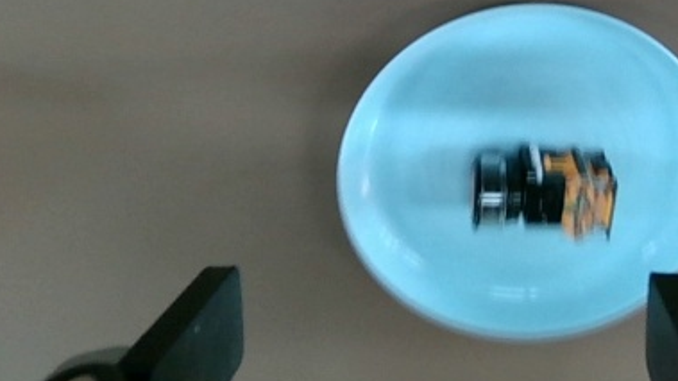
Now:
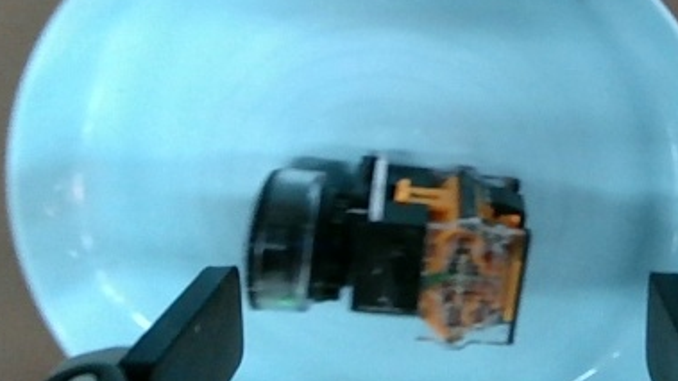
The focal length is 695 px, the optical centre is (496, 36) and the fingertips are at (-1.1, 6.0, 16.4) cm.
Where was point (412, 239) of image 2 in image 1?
[558, 189]
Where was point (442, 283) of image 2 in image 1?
[573, 210]
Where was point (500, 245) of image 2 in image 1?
[601, 190]
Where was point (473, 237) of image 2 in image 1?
[587, 186]
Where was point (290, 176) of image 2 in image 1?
[487, 158]
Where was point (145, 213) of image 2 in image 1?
[401, 185]
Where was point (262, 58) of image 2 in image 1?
[459, 99]
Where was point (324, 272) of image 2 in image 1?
[513, 208]
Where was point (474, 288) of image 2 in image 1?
[589, 212]
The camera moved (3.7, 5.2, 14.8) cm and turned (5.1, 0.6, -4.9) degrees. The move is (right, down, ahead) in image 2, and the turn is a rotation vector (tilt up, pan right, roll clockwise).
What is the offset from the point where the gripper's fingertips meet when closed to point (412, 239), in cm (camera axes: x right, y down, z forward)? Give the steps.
Match in image 1: (558, 189)
Lens distortion: small
Corrected for the turn = (558, 189) rotated by (-5.1, -0.6, 4.9) degrees = (536, 260)
Parallax in x = 536 - 412 = 124 px
Pixels from centre = 536 - 496 = 40 px
Depth = (focal length * move right - pixels from centre * move ahead) / parallax = (695 * 3.7 - 40 * 14.8) / 124 = (2571.5 - 592) / 124 = 1979.5 / 124 = 16.0 cm
Right of the camera = (x - centre x) * depth / focal length = (412 - 496) * 16.0 / 695 = -1.9 cm
Down from the camera = (y - centre y) * depth / focal length = (239 - 36) * 16.0 / 695 = 4.7 cm
From the fingertips = (right, down, depth) - fingertips = (-1.9, 4.7, 16.0) - (-1.1, 6.0, 16.4) = (-0.8, -1.3, -0.4) cm
Would the fingertips close on that exact spot? maybe
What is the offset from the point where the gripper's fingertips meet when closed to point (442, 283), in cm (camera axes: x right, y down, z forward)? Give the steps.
Match in image 1: (573, 210)
Lens distortion: small
Corrected for the turn = (573, 210) rotated by (-5.1, -0.6, 4.9) degrees = (549, 283)
Parallax in x = 549 - 442 = 107 px
Pixels from centre = 549 - 496 = 53 px
Depth = (focal length * move right - pixels from centre * move ahead) / parallax = (695 * 3.7 - 53 * 14.8) / 107 = (2571.5 - 784.4) / 107 = 1787.1 / 107 = 16.7 cm
Right of the camera = (x - centre x) * depth / focal length = (442 - 496) * 16.7 / 695 = -1.3 cm
Down from the camera = (y - centre y) * depth / focal length = (283 - 36) * 16.7 / 695 = 5.9 cm
From the fingertips = (right, down, depth) - fingertips = (-1.3, 5.9, 16.7) - (-1.1, 6.0, 16.4) = (-0.2, -0.1, 0.3) cm
Would the fingertips close on that exact spot? yes
